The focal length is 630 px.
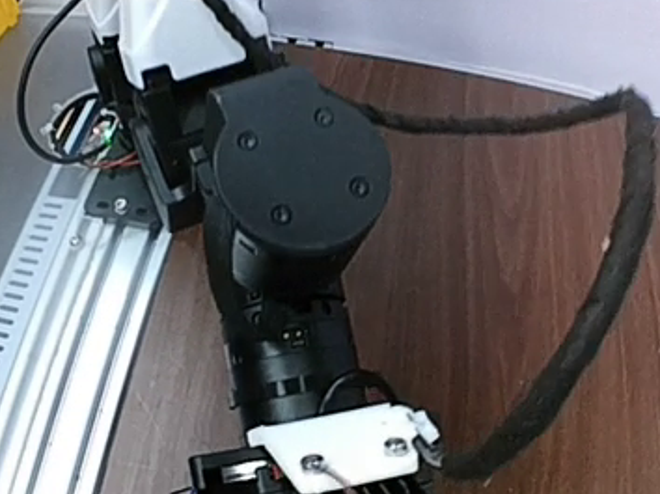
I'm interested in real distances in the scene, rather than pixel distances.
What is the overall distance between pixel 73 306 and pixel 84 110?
0.21 metres

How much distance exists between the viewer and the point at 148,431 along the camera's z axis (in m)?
0.41

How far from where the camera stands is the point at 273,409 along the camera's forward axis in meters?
0.24

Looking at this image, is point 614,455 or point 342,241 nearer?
point 342,241

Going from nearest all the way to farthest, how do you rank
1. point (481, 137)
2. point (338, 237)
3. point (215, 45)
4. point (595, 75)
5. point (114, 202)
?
point (338, 237), point (215, 45), point (114, 202), point (481, 137), point (595, 75)

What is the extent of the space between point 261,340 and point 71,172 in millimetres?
352

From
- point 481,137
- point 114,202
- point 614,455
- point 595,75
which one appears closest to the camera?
point 614,455

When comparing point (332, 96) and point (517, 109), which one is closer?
point (332, 96)

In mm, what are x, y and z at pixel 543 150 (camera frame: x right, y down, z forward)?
(203, -93, 576)

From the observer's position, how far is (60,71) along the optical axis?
1.925 ft

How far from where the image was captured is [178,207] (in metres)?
0.28

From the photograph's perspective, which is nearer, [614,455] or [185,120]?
[185,120]

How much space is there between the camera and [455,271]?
1.630 ft

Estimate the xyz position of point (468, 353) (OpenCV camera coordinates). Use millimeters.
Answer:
(103, 78, 458)

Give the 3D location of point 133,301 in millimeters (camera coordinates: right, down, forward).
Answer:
(-148, 40, 459)

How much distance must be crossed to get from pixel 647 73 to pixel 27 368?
689 mm

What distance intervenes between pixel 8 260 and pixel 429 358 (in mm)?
341

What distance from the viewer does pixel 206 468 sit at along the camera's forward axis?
219mm

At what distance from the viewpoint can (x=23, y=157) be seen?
0.52 metres

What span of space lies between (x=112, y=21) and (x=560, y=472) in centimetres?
43.2

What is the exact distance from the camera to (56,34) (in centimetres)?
61.8

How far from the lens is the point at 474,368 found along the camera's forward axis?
0.45 m

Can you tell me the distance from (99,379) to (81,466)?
0.214 feet
